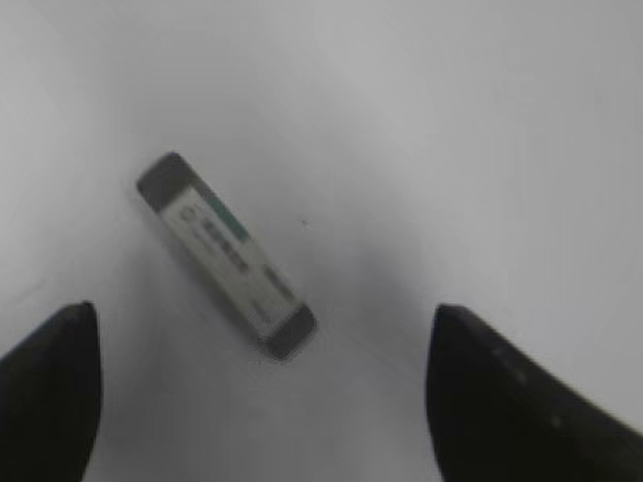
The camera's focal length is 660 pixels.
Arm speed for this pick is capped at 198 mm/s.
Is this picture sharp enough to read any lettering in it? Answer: No, the image is too blurry for any lettering to be read.
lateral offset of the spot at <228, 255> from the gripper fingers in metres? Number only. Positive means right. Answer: -0.009
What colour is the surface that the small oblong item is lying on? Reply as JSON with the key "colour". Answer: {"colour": "grey"}
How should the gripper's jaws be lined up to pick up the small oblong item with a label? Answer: Across its narrow sides
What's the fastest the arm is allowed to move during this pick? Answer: 198 mm/s
